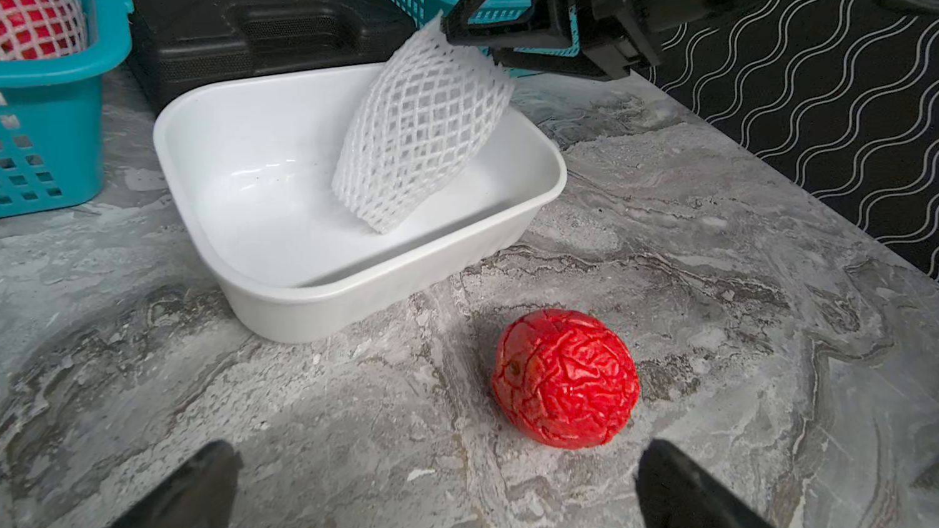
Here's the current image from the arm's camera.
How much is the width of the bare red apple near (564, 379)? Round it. 7 cm
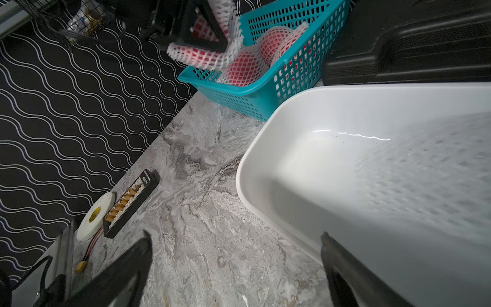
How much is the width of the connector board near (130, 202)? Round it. 5 cm
